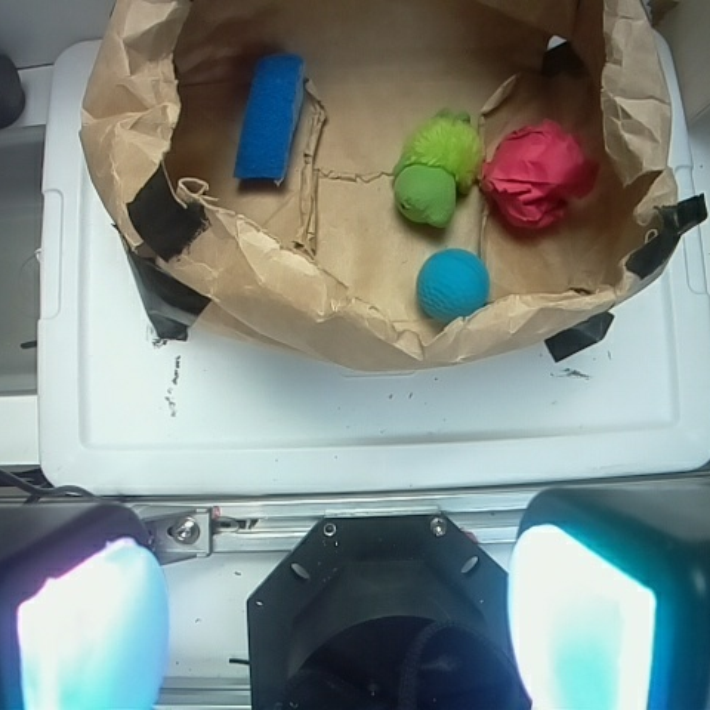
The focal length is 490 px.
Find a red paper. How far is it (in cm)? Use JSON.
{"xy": [537, 170], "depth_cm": 25.5}
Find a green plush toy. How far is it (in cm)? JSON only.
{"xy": [438, 166], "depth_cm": 27.3}
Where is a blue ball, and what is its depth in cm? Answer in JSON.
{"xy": [454, 277], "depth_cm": 26.0}
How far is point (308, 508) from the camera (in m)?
0.288
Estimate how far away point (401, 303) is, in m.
0.296
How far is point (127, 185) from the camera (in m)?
0.185
